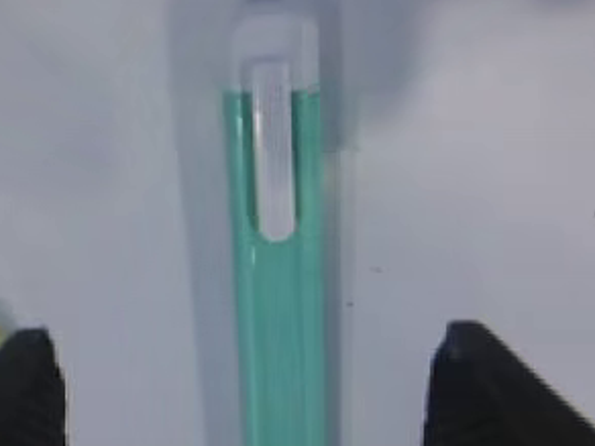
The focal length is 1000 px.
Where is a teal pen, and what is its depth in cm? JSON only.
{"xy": [272, 100], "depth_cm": 15.4}
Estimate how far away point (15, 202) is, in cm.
17.7
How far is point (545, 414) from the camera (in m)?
0.09
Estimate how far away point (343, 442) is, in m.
0.19
